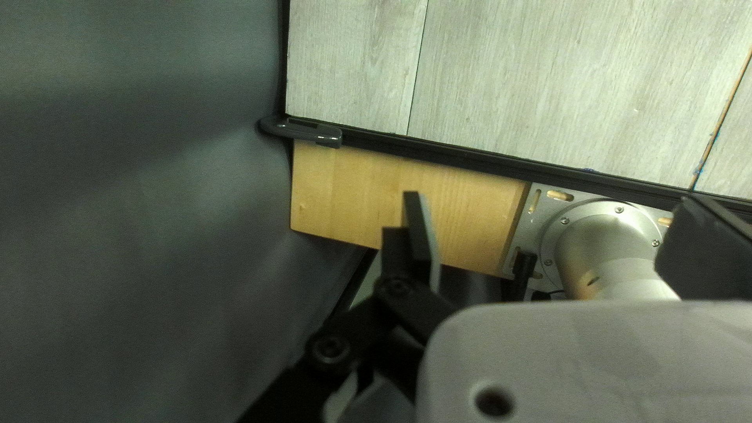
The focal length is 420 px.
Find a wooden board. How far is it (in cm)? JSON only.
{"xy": [351, 181], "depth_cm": 54.6}
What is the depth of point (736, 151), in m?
0.425
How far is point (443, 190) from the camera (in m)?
0.516
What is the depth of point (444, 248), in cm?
54.4
